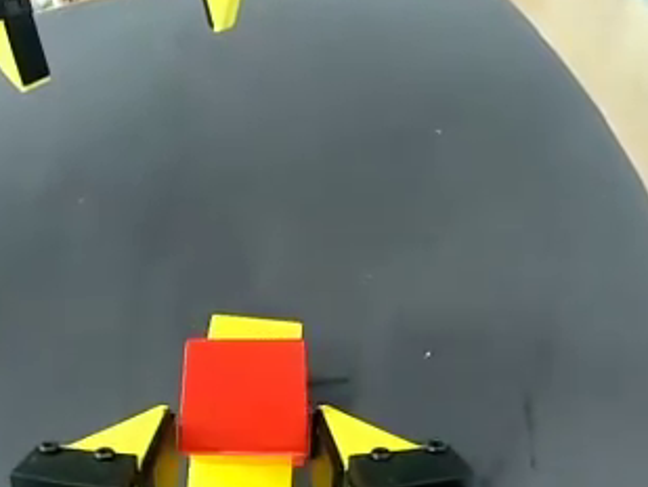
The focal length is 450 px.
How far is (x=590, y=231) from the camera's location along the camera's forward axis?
28.2 cm

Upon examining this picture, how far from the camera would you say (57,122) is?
0.327m

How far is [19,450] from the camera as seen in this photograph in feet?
0.598

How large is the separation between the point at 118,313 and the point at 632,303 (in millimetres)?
333

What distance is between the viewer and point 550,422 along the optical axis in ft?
0.685

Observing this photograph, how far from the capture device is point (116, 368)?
0.216 metres

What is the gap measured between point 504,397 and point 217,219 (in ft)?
0.662

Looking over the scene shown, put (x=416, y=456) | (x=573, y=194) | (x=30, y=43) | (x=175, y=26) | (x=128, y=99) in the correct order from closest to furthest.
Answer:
(x=416, y=456), (x=30, y=43), (x=573, y=194), (x=128, y=99), (x=175, y=26)

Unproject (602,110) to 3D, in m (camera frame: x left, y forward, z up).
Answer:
(-1.255, 1.619, 0.580)

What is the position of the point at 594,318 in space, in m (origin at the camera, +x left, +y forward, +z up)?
(-0.176, 0.245, -0.046)

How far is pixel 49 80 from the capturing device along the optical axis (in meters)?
0.365

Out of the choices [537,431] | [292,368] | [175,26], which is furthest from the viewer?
[175,26]

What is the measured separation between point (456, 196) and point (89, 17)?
18.50 inches

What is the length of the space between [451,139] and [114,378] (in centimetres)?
28.2

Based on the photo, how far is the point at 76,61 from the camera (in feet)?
1.249

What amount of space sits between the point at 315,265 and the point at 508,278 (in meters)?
0.120

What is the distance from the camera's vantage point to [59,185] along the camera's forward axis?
0.939 ft

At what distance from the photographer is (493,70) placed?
382 millimetres

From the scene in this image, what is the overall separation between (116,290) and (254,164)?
126 millimetres

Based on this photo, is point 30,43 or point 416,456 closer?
point 416,456

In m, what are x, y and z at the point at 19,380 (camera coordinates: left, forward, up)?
(0.174, 0.205, -0.081)

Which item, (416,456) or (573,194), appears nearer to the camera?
(416,456)
